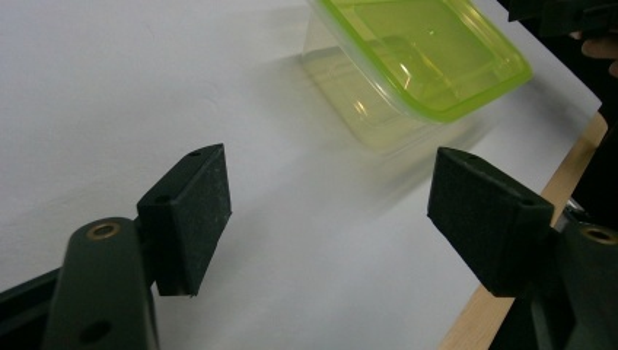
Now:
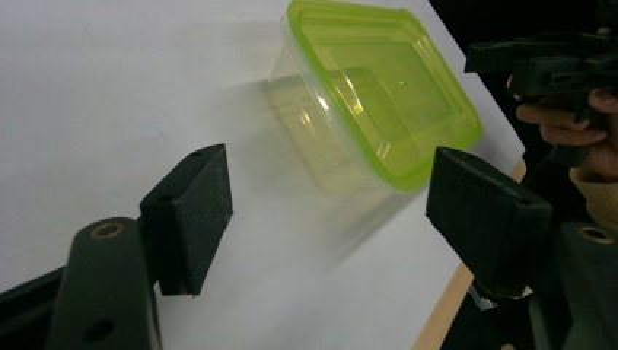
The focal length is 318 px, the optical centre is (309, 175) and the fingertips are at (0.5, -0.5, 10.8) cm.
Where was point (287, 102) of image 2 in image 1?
[323, 70]
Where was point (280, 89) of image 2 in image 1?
[315, 60]
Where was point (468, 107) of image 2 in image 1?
[511, 50]
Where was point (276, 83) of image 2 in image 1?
[310, 55]
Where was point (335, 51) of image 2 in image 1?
[360, 12]
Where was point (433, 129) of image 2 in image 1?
[473, 75]
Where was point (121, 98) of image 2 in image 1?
[178, 76]
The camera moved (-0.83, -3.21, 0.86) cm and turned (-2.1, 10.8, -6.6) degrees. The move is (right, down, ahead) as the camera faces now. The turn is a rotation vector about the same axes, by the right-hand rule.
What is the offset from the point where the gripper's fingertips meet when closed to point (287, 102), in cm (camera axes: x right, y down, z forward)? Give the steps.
In image 1: (323, 70)
Lens distortion: small
Without the rotation = (323, 70) rotated by (2.1, -10.8, 6.6) degrees = (276, 55)
Shift in y = 55 - 102 = -47 px
Pixels from centre = 55 - 175 = -120 px
Depth = (focal length * move down - pixels from centre * move ahead) / shift = (318 * (-3.21) - (-120) * 0.86) / (-47) = (-1020.78 - (-103.2)) / (-47) = -917.58 / (-47) = 19.5 cm
Right of the camera = (x - centre x) * depth / focal length = (287 - 309) * 19.5 / 318 = -1.3 cm
Down from the camera = (y - centre y) * depth / focal length = (102 - 175) * 19.5 / 318 = -4.5 cm
From the fingertips = (right, down, depth) - fingertips = (-1.3, -4.5, 19.5) - (0.5, -0.5, 10.8) = (-1.8, -4.0, 8.7) cm
Would closing now pinch that exact spot? no
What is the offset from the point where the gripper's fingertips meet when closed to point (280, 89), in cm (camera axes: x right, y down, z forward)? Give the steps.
In image 1: (315, 60)
Lens distortion: small
Without the rotation = (315, 60) rotated by (2.1, -10.8, 6.6) degrees = (269, 43)
Shift in y = 43 - 89 = -46 px
Pixels from centre = 43 - 175 = -132 px
Depth = (focal length * move down - pixels from centre * move ahead) / shift = (318 * (-3.21) - (-132) * 0.86) / (-46) = (-1020.78 - (-113.52)) / (-46) = -907.26 / (-46) = 19.7 cm
Right of the camera = (x - centre x) * depth / focal length = (280 - 309) * 19.7 / 318 = -1.8 cm
Down from the camera = (y - centre y) * depth / focal length = (89 - 175) * 19.7 / 318 = -5.3 cm
From the fingertips = (right, down, depth) - fingertips = (-1.8, -5.3, 19.7) - (0.5, -0.5, 10.8) = (-2.3, -4.8, 8.9) cm
Would closing now pinch that exact spot? no
